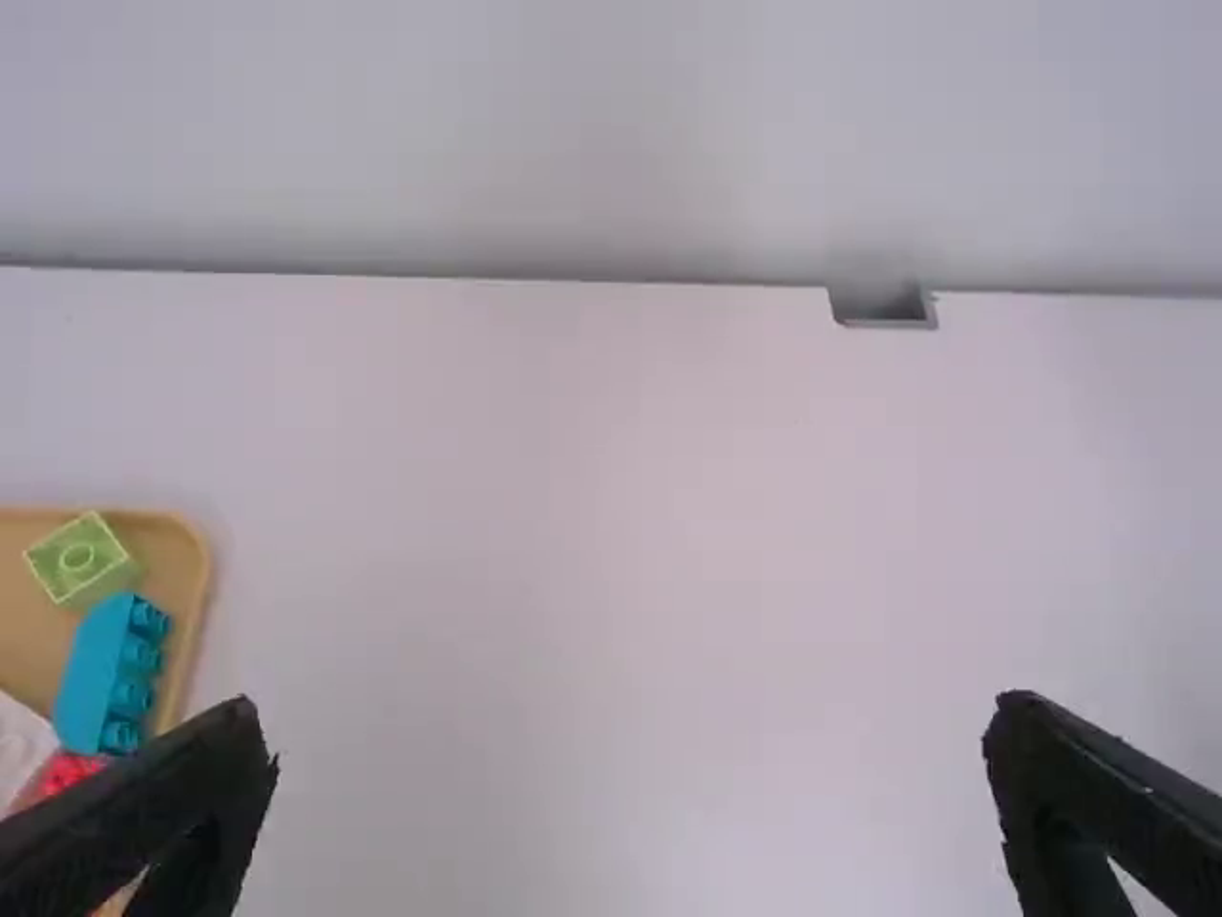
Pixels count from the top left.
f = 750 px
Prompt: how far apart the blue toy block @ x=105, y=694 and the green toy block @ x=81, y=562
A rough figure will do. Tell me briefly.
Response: From the blue toy block @ x=105, y=694 to the green toy block @ x=81, y=562 it is 7cm.

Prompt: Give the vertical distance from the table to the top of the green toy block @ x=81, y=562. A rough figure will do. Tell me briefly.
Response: The top of the green toy block @ x=81, y=562 is 3cm above the table.

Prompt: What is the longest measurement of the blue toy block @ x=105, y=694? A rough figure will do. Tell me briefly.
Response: At full length, the blue toy block @ x=105, y=694 measures close to 6cm.

